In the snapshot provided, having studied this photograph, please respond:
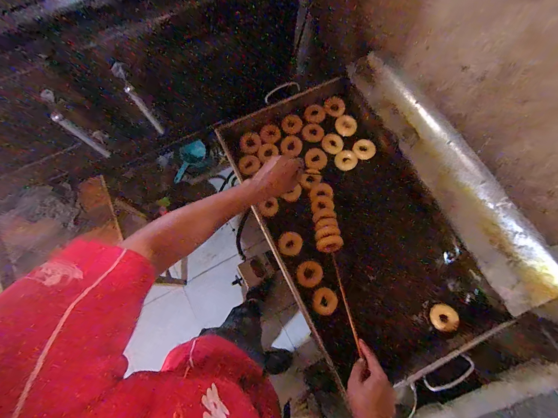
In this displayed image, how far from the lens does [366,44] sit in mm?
810

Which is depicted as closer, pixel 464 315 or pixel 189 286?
pixel 464 315

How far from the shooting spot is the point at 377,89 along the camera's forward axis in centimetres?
82.5

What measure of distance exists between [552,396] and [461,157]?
0.61 meters

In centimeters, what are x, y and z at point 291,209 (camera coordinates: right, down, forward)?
(4.0, 0.3, 80.8)

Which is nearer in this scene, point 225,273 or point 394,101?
point 394,101

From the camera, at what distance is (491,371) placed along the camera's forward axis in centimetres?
66.7

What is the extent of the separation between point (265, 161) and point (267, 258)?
0.33 metres

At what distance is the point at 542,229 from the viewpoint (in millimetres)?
629

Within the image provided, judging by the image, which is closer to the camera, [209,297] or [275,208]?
[275,208]

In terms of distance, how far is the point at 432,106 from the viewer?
735 millimetres

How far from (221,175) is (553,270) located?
895mm

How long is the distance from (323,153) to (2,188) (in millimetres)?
761

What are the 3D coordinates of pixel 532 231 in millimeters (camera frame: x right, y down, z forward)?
(624, 56, 648)

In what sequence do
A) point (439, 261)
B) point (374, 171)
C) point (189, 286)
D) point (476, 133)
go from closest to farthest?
point (476, 133)
point (439, 261)
point (374, 171)
point (189, 286)

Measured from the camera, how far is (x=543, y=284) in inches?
25.02

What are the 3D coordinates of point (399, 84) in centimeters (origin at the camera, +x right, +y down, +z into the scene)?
(35.9, -37.2, 78.4)

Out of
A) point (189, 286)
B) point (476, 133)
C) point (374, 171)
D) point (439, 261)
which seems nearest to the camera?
point (476, 133)

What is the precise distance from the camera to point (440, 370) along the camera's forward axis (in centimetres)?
61.3

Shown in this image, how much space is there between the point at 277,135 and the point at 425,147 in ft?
1.47

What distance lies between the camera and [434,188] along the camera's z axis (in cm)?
77.4

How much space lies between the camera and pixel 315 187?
82.5 centimetres

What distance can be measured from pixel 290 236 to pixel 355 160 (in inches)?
13.18
